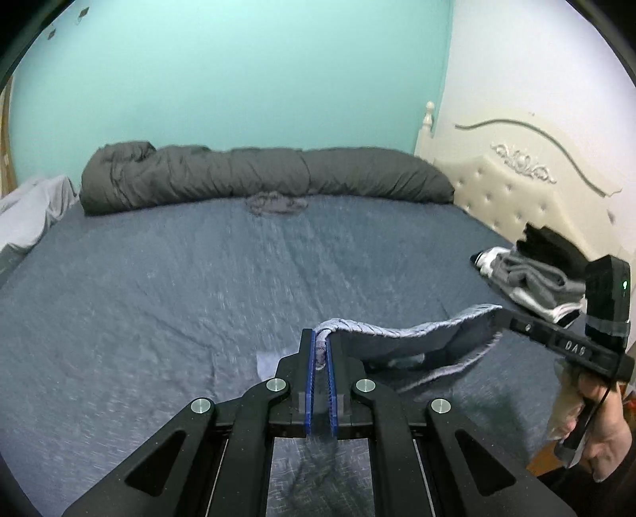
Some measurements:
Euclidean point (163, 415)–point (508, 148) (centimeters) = 142.4
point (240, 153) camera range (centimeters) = 89.8
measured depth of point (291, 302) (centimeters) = 49.4
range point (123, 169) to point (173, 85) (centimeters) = 50.5
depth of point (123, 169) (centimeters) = 64.6
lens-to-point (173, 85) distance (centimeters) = 74.9
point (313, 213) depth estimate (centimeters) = 86.2
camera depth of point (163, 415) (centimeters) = 26.0
